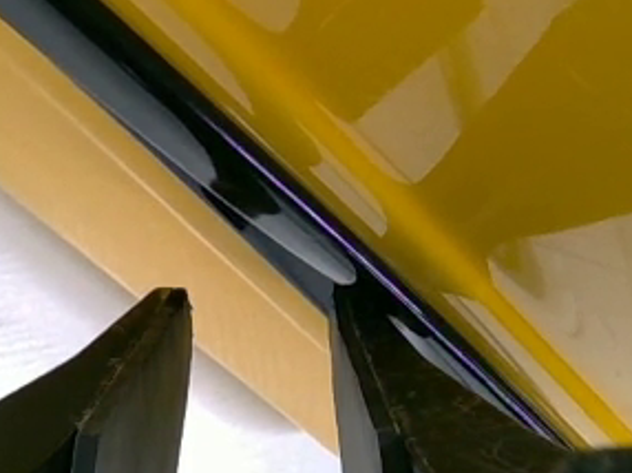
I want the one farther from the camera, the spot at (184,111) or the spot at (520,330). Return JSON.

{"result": "spot at (520,330)"}

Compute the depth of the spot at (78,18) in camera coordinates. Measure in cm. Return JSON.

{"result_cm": 11.4}

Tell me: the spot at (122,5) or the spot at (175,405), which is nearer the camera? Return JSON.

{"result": "spot at (122,5)"}

